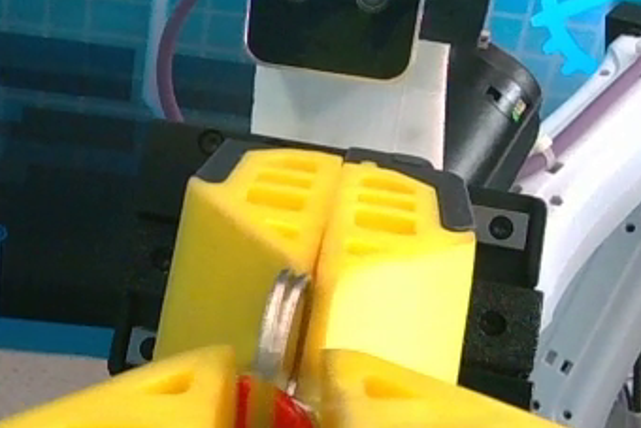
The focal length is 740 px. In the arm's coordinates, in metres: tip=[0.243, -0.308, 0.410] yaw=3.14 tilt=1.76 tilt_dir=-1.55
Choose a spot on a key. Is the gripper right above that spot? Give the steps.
Key: pixel (279, 327)
Where the gripper would land: (275, 387)
Error right in the picture ≈ -0.001 m
Error up in the picture ≈ 0.002 m
Picture right, in the arm's axes = (cos(yaw), sin(yaw)) = (cos(3.14), sin(3.14)) = (-1.000, 0.002)
Picture up, in the arm's axes = (-sin(yaw), cos(yaw)) = (-0.002, -1.000)
Move = error right × picture right + error up × picture up = -0.001 × (-1.000, 0.002) + 0.002 × (-0.002, -1.000) = (0.001, -0.002) m
New position = tip + move = (0.243, -0.308) + (0.001, -0.002) = (0.244, -0.310) m
Distance to move = √(0.001² + (-0.002)²) = 0.002 m
Lined up (within 0.02 m)? 0.002 < 0.02, so yes
